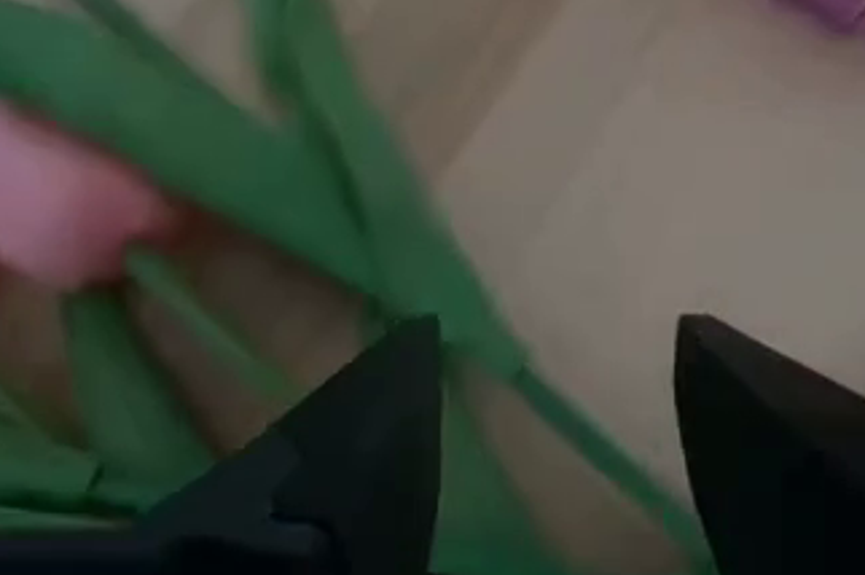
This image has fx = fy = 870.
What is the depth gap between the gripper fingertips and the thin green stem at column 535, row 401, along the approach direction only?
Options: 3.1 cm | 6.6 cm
3.1 cm
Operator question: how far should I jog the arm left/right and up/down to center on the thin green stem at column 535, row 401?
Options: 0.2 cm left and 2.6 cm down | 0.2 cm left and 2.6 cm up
0.2 cm left and 2.6 cm down
